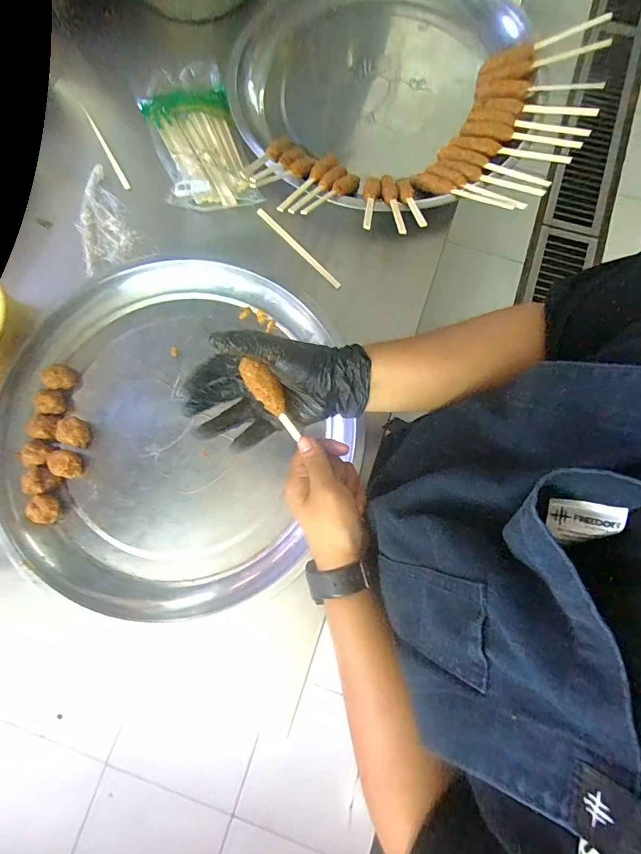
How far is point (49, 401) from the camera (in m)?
0.54
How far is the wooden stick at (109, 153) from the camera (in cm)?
66.0
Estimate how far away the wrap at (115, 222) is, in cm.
63.0
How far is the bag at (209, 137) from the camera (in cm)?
64.0
